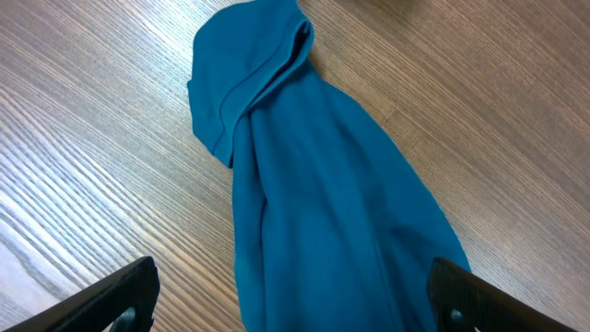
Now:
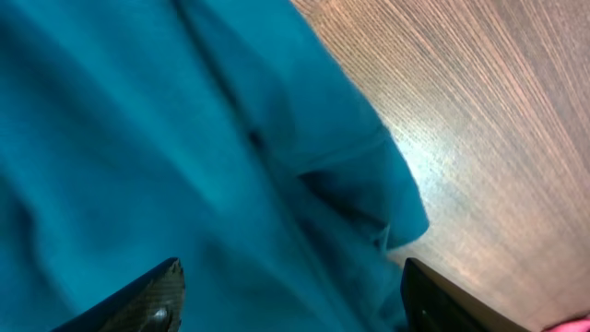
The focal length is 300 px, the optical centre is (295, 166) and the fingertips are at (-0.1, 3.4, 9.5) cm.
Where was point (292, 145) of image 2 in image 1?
[386, 215]
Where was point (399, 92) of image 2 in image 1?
[460, 197]
